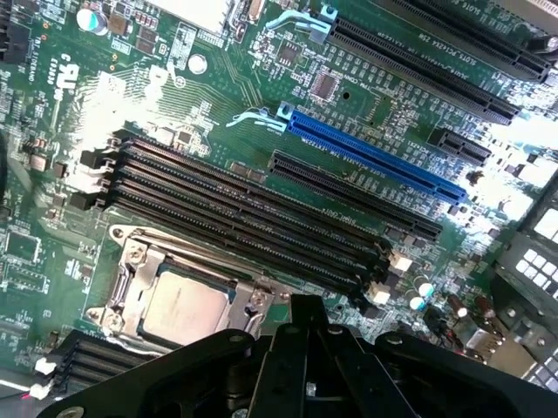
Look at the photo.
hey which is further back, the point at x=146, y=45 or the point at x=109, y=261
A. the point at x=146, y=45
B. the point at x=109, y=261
B
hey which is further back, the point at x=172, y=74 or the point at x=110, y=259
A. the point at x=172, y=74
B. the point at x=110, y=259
B
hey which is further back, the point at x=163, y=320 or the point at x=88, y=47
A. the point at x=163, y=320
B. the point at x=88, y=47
A
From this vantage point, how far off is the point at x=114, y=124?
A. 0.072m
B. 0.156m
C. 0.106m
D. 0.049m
B
